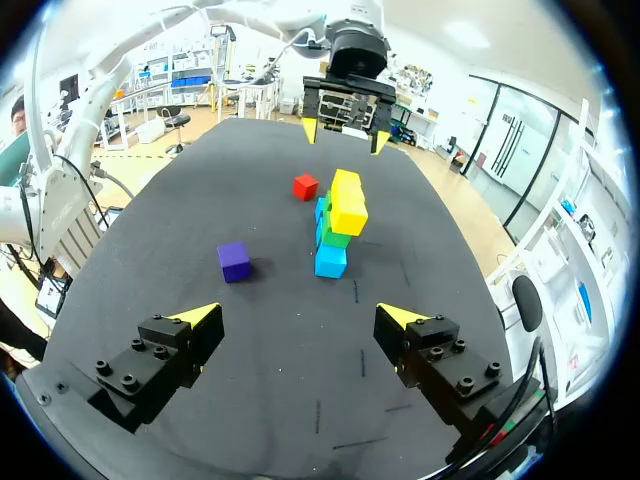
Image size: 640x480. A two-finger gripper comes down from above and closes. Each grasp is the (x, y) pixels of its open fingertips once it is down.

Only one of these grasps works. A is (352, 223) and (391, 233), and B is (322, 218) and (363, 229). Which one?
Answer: B

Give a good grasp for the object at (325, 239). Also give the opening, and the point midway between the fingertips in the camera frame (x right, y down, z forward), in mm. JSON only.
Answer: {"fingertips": [[312, 205], [371, 215]], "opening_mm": 74, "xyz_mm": [43, -27, 249]}

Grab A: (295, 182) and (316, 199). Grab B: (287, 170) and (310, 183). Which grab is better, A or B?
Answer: A

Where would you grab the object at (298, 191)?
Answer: [[291, 185], [308, 199]]

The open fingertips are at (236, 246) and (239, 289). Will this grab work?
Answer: Yes

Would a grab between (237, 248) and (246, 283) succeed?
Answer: Yes

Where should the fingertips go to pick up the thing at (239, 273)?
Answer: [[212, 271], [256, 261]]

